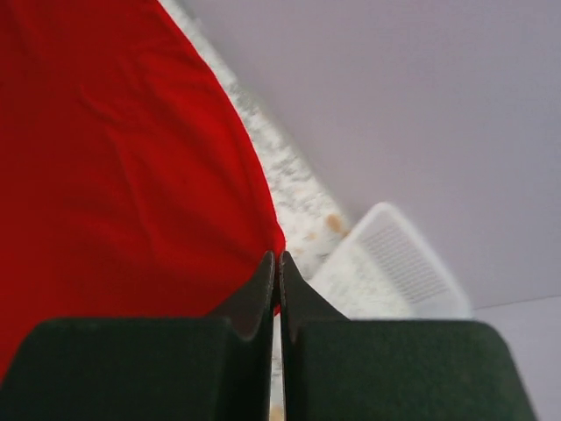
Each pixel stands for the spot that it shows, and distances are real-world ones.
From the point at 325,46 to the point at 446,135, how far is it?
24.7 centimetres

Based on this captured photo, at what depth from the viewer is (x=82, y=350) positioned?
0.032m

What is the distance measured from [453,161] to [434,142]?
4.3cm

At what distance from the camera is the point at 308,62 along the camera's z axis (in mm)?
611

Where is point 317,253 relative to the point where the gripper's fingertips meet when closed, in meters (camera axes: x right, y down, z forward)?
(0.069, 0.053, 0.482)

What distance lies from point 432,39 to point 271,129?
0.325 meters

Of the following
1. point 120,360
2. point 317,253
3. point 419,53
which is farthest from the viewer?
point 317,253

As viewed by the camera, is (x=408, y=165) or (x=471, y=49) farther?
(x=408, y=165)

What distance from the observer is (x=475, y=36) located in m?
0.443

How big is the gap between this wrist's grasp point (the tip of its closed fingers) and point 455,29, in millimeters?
465

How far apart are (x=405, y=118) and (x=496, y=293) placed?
349 millimetres

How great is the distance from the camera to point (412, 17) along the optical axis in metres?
0.477

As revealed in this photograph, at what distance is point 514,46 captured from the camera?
42.4 centimetres

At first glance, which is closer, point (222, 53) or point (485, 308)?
point (485, 308)

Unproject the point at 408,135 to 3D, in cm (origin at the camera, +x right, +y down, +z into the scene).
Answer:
(20.9, -13.0, 56.4)

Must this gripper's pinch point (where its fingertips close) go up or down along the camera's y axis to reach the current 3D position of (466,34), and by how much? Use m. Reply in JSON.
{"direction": "up", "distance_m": 0.255}

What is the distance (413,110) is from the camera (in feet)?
1.766

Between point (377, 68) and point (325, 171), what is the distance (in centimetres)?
22.8

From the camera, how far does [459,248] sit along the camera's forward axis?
60.7 centimetres

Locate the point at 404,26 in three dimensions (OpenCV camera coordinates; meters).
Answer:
(0.177, -0.269, 0.488)

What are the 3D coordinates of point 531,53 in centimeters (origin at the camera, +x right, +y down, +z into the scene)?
(30.7, -19.8, 41.7)

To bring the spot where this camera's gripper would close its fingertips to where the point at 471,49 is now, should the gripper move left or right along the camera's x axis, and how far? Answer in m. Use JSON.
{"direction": "right", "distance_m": 0.255}

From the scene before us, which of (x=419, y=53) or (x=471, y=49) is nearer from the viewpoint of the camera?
(x=471, y=49)

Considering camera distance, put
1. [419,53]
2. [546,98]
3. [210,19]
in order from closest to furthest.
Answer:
1. [546,98]
2. [419,53]
3. [210,19]

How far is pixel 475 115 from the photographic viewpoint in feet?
1.602

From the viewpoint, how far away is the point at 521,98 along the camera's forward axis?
44.5 cm

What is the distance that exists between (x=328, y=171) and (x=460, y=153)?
0.254m
